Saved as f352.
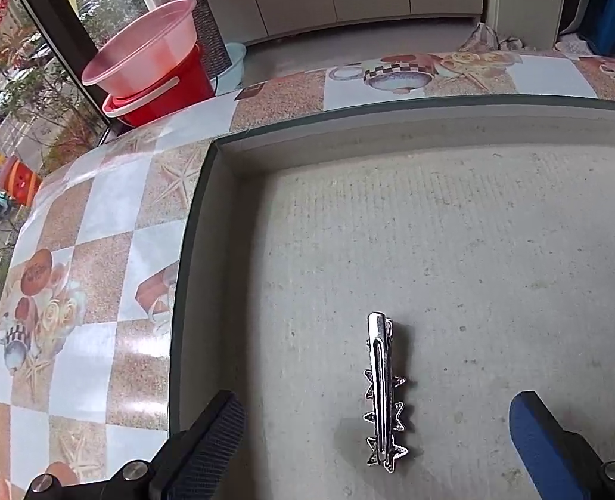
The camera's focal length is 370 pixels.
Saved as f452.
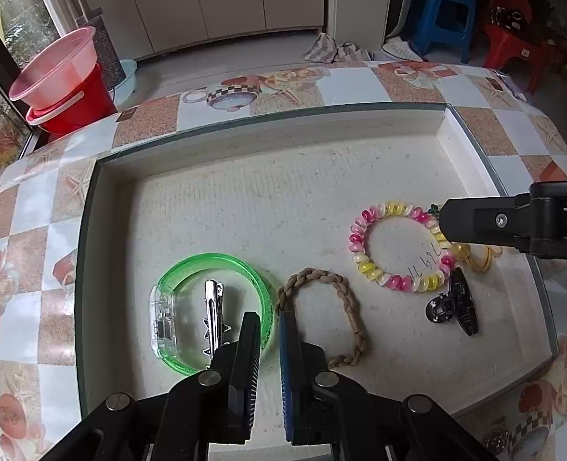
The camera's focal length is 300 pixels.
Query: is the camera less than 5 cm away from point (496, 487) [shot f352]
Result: no
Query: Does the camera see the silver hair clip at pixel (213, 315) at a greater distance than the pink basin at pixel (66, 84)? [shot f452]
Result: no
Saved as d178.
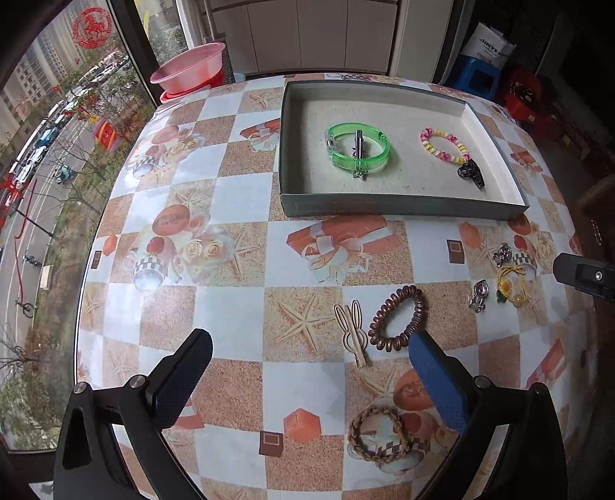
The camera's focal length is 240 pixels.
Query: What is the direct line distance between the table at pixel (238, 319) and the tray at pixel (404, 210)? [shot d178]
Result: about 18.0 cm
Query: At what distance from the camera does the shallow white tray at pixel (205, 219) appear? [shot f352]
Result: about 18.3 cm
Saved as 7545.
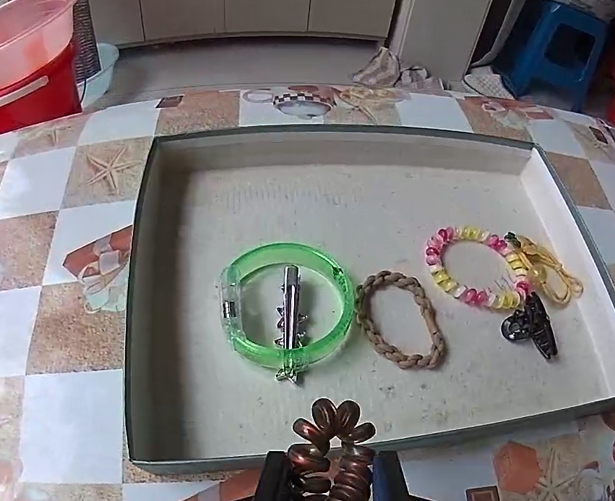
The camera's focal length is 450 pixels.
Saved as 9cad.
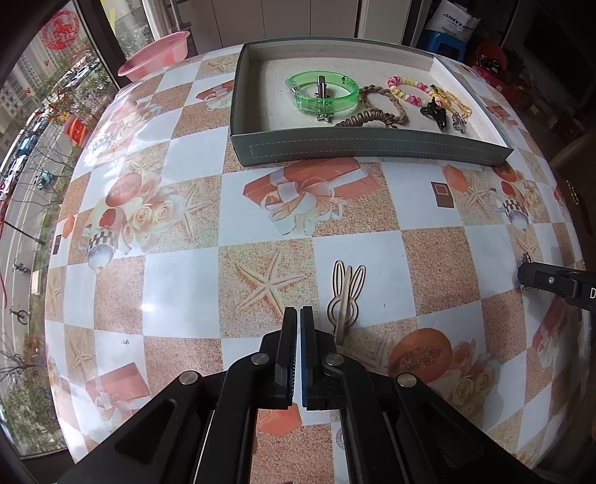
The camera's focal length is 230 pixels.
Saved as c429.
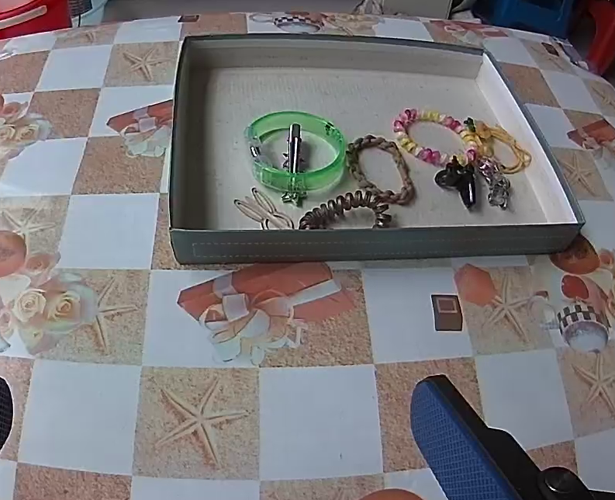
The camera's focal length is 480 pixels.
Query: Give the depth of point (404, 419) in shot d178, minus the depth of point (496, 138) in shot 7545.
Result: -16.2 cm
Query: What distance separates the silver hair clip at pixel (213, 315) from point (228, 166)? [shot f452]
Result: about 11.4 cm
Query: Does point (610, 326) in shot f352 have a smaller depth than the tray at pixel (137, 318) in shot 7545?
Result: yes
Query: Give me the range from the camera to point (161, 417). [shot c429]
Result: about 23.8 cm
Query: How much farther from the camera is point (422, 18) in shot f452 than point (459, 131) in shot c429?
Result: 71.6 cm
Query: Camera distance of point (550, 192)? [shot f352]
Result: about 16.3 cm
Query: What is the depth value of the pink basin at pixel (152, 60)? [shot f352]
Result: about 82.1 cm
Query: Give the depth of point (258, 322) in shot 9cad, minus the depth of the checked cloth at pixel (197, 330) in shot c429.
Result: -12.8 cm
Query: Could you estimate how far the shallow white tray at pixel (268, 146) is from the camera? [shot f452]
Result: about 22.3 cm
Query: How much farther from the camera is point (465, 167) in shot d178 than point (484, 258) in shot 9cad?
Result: 7.3 cm
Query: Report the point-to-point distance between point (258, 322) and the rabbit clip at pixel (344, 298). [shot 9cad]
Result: about 5.7 cm
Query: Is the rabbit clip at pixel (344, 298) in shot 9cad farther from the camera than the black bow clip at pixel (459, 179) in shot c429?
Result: no
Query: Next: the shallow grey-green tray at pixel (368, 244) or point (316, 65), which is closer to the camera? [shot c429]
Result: the shallow grey-green tray at pixel (368, 244)
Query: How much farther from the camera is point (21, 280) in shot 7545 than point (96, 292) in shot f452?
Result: 9.2 cm
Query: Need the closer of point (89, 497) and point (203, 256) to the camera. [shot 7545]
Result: point (89, 497)
